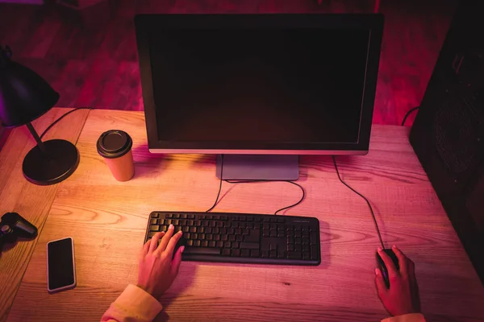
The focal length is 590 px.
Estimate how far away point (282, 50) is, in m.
1.385
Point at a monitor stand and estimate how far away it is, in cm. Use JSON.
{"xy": [259, 167], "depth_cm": 160.0}
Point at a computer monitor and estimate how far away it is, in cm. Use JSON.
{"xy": [258, 86], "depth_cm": 143.4}
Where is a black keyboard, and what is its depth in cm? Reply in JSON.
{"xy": [243, 237], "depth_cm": 146.7}
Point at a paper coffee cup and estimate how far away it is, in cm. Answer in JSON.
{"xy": [117, 153], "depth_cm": 149.4}
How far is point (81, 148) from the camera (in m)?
1.664
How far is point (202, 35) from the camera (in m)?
1.371
